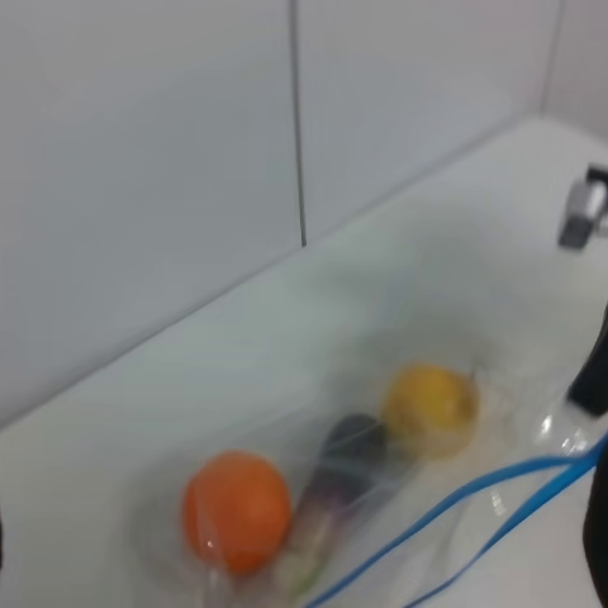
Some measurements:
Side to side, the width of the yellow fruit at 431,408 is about 7.4 cm.
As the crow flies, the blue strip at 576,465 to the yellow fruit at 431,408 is 11.2 cm.
